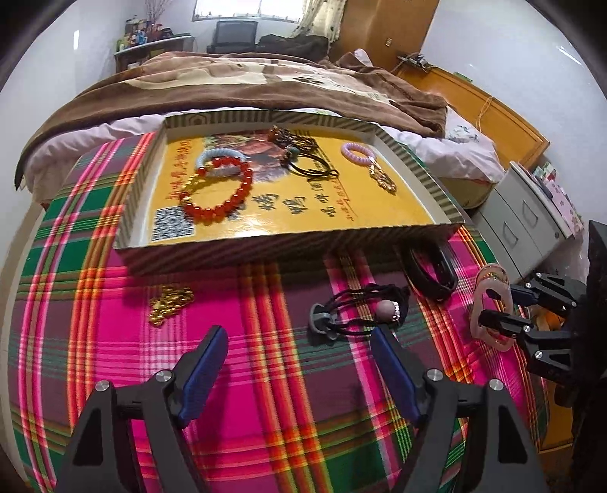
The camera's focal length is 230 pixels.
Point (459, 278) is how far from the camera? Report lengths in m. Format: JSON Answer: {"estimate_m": 0.21}
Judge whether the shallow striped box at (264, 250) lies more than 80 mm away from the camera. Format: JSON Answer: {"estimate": true}
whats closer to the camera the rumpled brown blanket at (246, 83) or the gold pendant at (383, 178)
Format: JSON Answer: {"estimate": "gold pendant"}
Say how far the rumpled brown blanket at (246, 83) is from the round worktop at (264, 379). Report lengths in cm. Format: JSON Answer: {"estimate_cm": 84}
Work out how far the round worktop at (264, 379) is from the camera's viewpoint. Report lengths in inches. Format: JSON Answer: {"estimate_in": 5}
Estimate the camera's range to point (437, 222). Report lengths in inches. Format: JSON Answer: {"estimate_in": 10}
